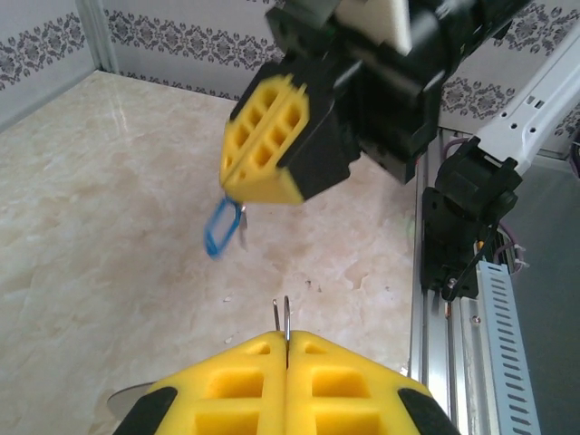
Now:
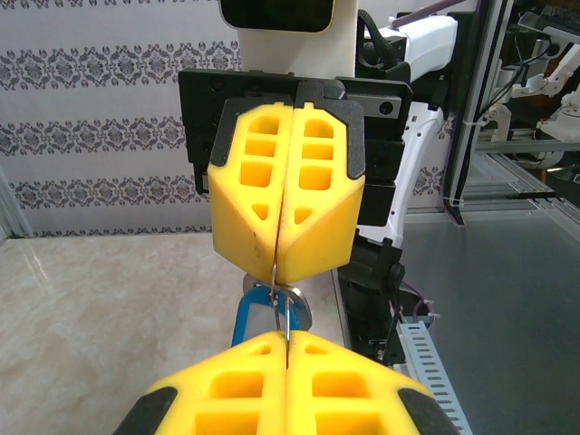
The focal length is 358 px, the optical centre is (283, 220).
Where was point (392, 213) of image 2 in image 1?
[532, 130]
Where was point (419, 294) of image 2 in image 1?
[510, 238]
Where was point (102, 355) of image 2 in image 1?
[170, 201]
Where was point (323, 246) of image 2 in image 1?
moved
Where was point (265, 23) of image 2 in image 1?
moved
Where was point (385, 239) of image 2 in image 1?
[509, 160]
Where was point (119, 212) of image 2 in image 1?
[205, 69]
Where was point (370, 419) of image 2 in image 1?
on the gripper
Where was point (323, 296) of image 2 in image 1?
[402, 209]
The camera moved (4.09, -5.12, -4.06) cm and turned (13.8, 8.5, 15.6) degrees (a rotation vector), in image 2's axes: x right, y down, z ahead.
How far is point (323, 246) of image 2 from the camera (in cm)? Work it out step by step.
Match in image 1: it moved, so can't triangulate
Estimated depth: about 10.9 cm
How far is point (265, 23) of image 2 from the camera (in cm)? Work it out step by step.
Match in image 1: it moved, so can't triangulate
Estimated depth: about 13.7 cm
